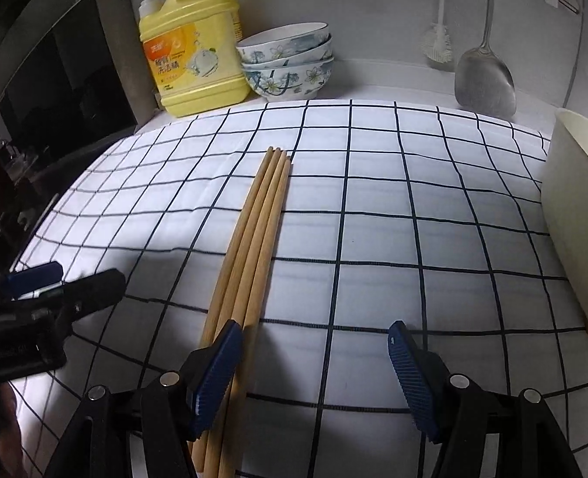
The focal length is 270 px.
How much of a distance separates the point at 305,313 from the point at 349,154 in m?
0.144

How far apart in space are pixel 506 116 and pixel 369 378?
1.223 feet

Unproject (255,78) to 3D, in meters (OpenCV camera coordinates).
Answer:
(-0.049, -0.192, 0.277)

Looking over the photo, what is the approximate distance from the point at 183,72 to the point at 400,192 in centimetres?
32.3

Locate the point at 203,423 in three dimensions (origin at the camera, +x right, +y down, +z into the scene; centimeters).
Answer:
(-2.8, 5.3, 6.2)

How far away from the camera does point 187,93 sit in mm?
318

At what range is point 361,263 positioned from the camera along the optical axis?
0.144 metres

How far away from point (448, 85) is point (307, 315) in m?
0.401

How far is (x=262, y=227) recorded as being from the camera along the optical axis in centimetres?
16.8

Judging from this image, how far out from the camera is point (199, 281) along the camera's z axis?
150 mm

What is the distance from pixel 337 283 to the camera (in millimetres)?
138

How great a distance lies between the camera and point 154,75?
0.298 meters

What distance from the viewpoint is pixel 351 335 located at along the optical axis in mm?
118

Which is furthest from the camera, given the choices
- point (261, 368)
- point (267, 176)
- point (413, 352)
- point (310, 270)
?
point (267, 176)

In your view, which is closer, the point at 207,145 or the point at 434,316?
the point at 434,316

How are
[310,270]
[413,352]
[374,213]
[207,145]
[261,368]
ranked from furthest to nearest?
[207,145] → [374,213] → [310,270] → [261,368] → [413,352]

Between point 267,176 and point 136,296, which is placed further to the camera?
point 267,176

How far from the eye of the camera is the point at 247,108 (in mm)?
286

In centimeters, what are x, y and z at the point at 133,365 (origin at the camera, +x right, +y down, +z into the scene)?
(-9.2, 6.7, 11.8)

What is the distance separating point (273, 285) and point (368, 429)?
0.088m

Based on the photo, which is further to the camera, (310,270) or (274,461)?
(310,270)

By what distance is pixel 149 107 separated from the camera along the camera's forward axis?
0.391 metres

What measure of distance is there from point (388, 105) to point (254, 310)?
24.4 cm
